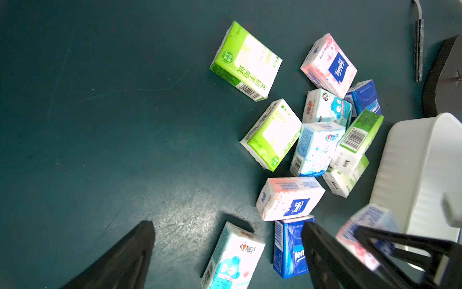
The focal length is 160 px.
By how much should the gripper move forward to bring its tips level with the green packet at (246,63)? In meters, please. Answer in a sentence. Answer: The approach depth from the fingertips to the green packet at (246,63) is about 0.138 m.
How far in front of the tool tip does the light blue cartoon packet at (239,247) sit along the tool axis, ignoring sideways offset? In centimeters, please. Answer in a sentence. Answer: The along-axis distance from the fingertips to the light blue cartoon packet at (239,247) works out to 5.4 cm.
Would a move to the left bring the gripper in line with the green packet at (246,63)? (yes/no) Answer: No
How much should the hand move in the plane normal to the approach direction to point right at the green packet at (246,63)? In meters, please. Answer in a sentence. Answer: In the tool frame, pointing the fingers straight at the green packet at (246,63) calls for a shift of 0.019 m right and 0.078 m up.
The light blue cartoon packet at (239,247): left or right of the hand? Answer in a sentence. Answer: The light blue cartoon packet at (239,247) lies to the gripper's right.
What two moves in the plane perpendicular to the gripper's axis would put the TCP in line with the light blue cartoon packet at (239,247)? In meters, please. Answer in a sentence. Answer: To center the light blue cartoon packet at (239,247) on the tool axis, the gripper moves 0.012 m right and 0.102 m down.
